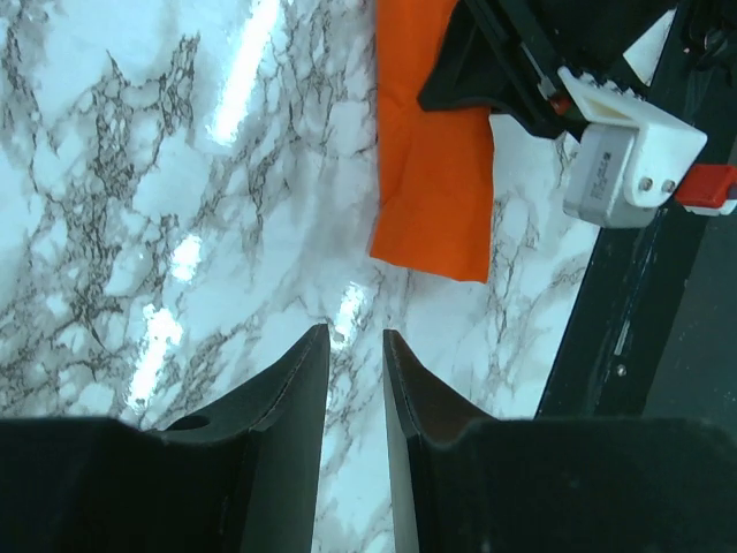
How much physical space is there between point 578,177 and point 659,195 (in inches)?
1.32

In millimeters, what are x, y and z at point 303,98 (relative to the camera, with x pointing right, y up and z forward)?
(-50, 134, 329)

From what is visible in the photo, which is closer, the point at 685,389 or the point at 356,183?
the point at 356,183

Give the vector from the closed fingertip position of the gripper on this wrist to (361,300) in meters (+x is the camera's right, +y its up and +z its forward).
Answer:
(-0.002, 0.004, 0.210)

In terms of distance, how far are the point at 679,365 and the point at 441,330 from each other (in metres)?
0.289

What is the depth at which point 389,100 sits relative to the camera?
0.331 meters

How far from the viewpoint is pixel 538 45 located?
0.690ft

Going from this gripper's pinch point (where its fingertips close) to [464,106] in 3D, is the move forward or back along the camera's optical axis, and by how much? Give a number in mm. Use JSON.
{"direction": "forward", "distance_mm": 130}

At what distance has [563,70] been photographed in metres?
0.204

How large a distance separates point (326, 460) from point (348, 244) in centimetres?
17.4

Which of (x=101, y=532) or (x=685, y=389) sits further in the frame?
(x=685, y=389)

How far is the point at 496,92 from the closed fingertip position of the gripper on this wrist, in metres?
0.172

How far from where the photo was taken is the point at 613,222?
0.637 feet

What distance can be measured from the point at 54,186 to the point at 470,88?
26.9 cm

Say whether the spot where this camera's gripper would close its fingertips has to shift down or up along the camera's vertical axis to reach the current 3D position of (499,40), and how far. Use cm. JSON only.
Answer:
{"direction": "up", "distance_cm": 14.2}

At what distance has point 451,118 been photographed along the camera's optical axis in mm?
317

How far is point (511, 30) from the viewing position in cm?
22.8

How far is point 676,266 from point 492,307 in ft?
0.720

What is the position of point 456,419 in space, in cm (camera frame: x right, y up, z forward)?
(1.4, -2.3, 7.5)

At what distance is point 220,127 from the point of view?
0.314m

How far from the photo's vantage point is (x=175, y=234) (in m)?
0.312

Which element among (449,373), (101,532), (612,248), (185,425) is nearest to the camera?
(101,532)

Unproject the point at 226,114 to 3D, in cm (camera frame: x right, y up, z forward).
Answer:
(-10.2, 11.7, 31.4)

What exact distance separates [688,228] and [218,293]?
46.0 centimetres

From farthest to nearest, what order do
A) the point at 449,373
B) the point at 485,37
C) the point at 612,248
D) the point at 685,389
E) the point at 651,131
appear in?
the point at 685,389, the point at 612,248, the point at 449,373, the point at 485,37, the point at 651,131

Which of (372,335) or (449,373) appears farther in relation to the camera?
(449,373)

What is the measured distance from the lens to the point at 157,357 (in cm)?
31.6
